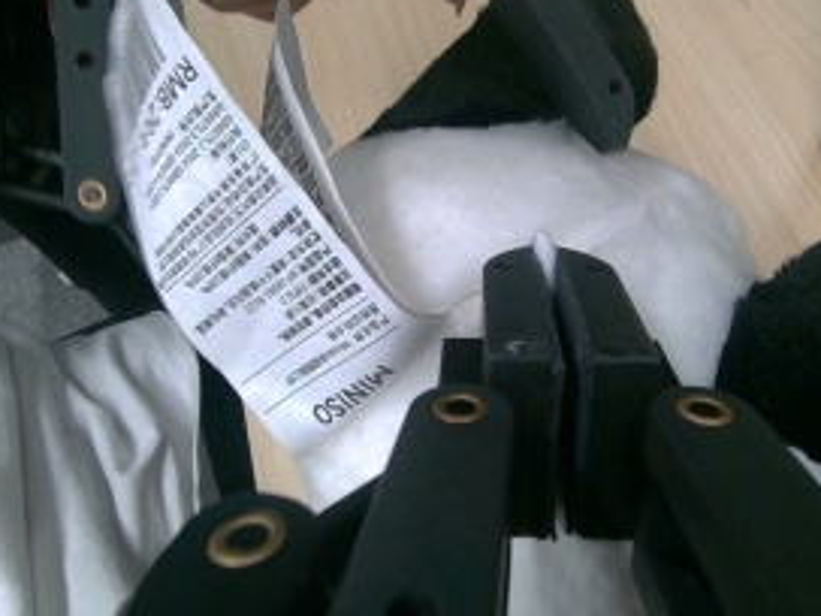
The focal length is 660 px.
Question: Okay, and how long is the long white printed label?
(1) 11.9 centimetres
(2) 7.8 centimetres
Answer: 2

